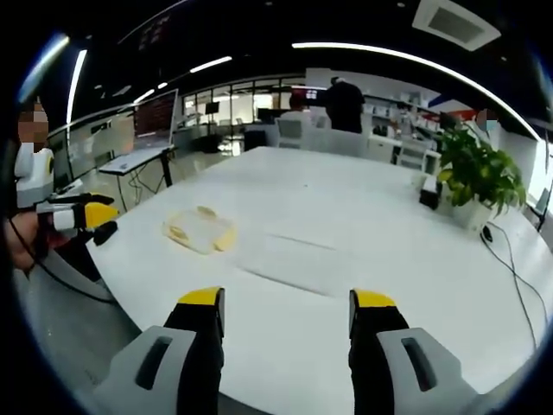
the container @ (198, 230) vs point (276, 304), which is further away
container @ (198, 230)
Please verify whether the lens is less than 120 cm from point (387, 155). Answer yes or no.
no
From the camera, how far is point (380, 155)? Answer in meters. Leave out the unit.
2.698
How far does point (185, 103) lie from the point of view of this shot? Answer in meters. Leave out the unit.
4.911
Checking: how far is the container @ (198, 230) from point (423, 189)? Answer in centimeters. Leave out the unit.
82.7
